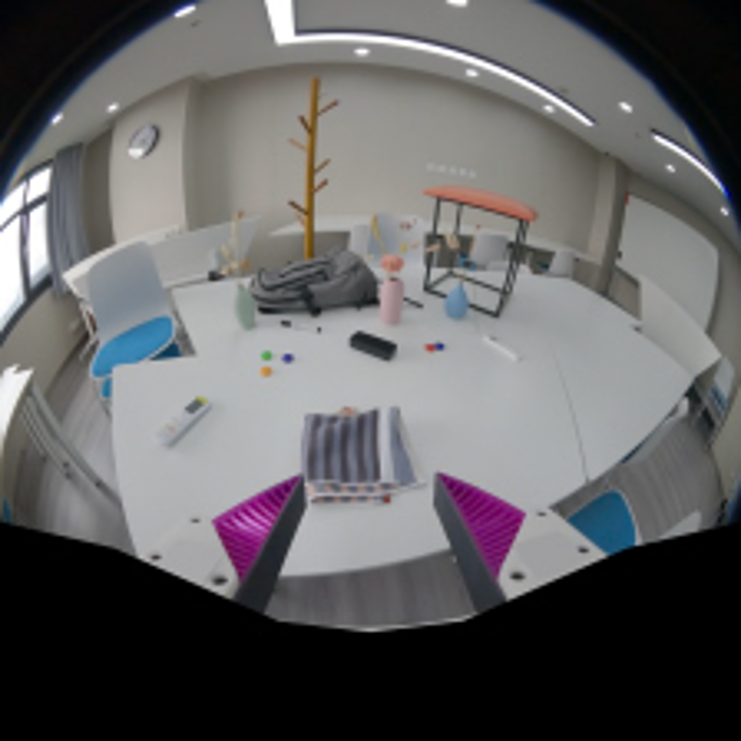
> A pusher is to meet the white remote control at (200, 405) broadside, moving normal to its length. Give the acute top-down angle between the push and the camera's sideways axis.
Roughly 18°.
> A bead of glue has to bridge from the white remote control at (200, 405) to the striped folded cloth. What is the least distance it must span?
Roughly 24 centimeters.
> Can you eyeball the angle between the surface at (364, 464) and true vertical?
Roughly 86°.
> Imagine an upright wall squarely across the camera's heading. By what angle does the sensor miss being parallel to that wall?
Roughly 38°.
